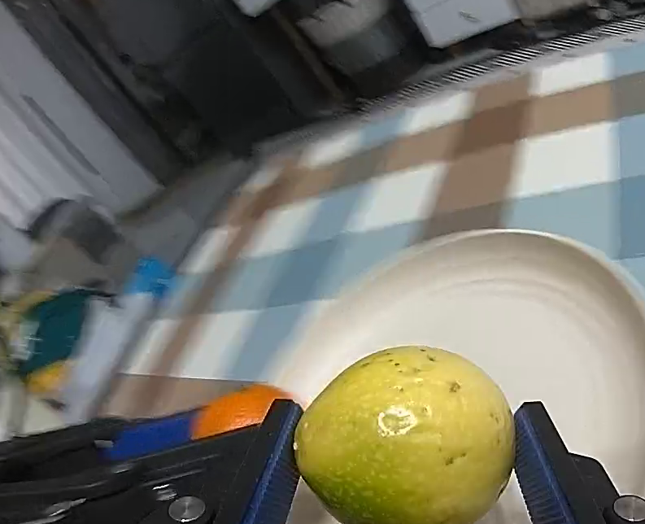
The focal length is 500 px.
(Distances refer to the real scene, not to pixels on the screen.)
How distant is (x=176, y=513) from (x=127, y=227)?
3.570 metres

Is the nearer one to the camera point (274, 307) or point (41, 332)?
point (274, 307)

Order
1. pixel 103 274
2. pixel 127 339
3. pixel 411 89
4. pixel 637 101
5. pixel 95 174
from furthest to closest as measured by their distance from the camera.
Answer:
pixel 95 174 > pixel 411 89 > pixel 103 274 > pixel 127 339 > pixel 637 101

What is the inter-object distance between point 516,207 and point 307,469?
0.226 meters

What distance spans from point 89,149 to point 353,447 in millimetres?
3418

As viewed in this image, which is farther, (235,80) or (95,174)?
(95,174)

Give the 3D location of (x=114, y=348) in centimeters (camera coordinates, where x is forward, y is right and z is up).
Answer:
(83.1, -37.7, -14.7)

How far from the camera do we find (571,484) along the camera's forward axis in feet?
0.251

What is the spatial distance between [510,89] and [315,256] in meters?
0.219

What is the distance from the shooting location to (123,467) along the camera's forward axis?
0.402 feet

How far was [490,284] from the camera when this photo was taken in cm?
23.4

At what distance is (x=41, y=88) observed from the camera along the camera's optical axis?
8.981 feet

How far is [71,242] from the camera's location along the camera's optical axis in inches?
53.74

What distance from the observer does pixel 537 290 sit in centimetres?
21.2

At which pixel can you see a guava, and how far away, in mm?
(405, 443), 98 mm

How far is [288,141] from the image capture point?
2196 millimetres

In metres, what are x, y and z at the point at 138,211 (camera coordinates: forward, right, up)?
(3.336, -1.300, 0.363)

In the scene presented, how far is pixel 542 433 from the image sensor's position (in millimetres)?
95
